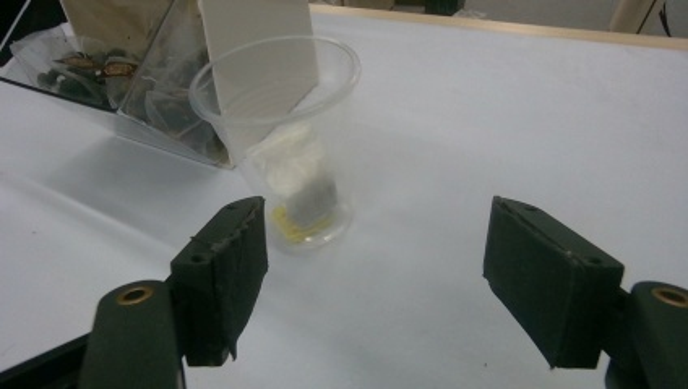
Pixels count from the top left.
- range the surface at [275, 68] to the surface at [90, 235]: 15.9 centimeters
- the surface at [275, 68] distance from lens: 17.4 centimeters
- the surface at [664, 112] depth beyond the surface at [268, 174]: 8.9 centimeters
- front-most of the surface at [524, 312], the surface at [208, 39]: The surface at [524, 312]
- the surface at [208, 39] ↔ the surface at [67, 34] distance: 12.1 centimeters
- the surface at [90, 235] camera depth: 21.8 centimeters
